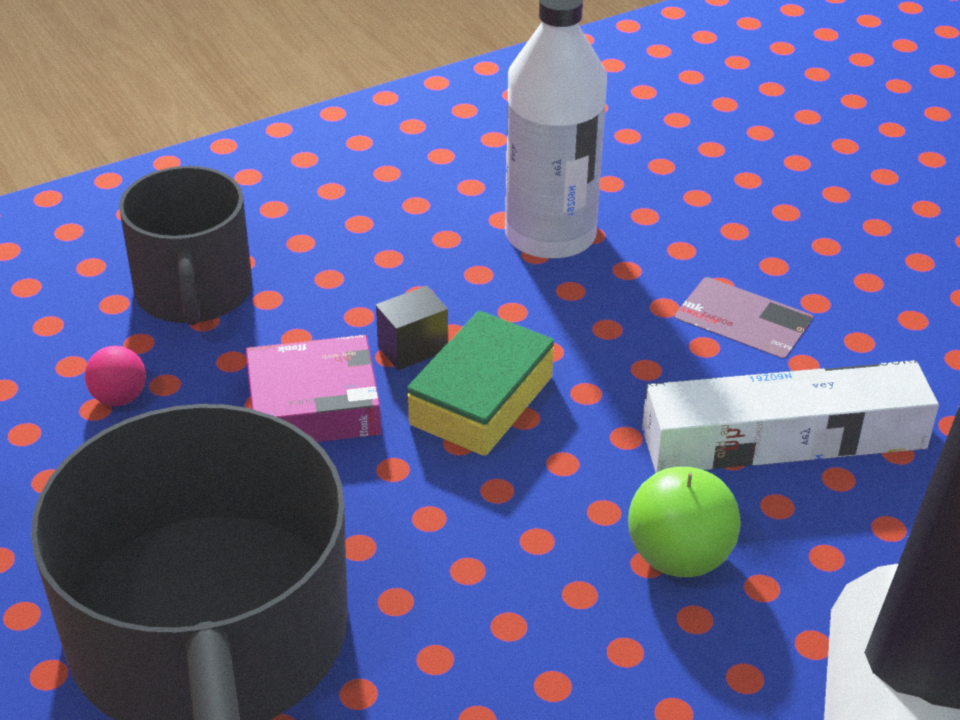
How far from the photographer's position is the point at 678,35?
4.789 ft

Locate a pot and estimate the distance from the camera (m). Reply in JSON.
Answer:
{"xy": [192, 558], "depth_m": 0.989}

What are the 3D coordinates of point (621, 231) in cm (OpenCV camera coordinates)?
(10.8, -9.8, 124.3)

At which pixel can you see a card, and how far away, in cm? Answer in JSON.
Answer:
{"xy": [744, 317], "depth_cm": 116.7}

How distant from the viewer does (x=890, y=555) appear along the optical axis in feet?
3.28

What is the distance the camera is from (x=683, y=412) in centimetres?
103.4

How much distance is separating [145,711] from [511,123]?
49.9 cm

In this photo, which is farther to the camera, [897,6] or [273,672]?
[897,6]

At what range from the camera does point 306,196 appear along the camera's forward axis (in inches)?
50.15

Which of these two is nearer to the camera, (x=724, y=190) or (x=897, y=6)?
(x=724, y=190)

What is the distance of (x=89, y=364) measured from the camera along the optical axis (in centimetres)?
107.6

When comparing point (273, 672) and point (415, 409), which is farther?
point (415, 409)

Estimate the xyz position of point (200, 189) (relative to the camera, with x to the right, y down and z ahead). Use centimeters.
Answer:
(-20.3, -12.4, 118.2)

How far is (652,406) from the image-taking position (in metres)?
1.04

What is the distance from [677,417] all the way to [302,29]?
7.907 feet

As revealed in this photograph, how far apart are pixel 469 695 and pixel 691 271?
1.368 ft

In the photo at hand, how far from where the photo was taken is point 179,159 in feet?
4.30

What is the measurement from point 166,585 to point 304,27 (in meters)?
2.46

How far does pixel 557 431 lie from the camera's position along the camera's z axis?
1079 millimetres
